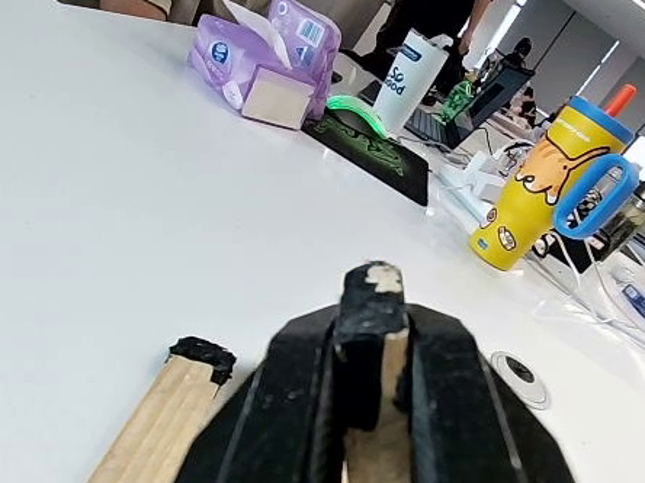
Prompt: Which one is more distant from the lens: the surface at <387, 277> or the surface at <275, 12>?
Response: surface at <275, 12>

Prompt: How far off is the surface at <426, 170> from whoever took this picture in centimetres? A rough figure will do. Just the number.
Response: 78

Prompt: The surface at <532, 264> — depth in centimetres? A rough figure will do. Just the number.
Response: 65

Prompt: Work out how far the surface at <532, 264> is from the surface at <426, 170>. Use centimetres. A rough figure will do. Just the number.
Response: 25

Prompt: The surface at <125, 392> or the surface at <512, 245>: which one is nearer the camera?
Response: surface at <125, 392>

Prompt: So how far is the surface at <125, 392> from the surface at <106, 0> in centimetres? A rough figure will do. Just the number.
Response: 70

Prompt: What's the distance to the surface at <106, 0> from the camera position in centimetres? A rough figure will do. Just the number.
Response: 70

